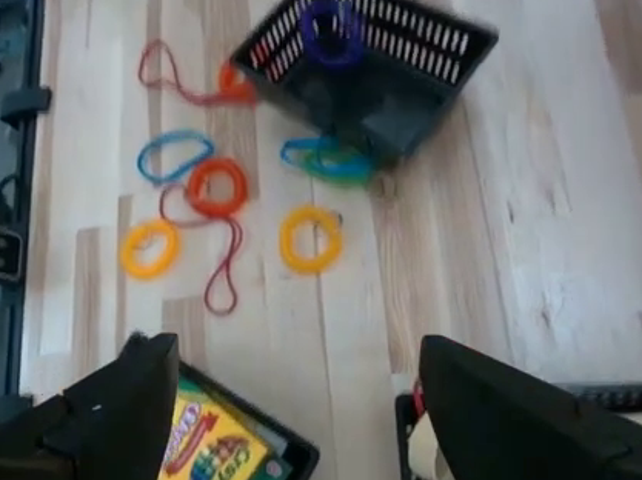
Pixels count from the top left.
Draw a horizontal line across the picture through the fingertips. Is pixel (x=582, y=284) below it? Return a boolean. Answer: False
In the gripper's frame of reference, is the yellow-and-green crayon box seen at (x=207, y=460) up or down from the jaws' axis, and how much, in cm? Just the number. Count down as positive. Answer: 18.4
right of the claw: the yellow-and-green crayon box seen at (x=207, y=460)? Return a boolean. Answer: False
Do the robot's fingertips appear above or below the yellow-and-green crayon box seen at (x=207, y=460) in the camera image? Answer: Above
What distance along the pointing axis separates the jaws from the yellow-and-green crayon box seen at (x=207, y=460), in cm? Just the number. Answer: 17.4
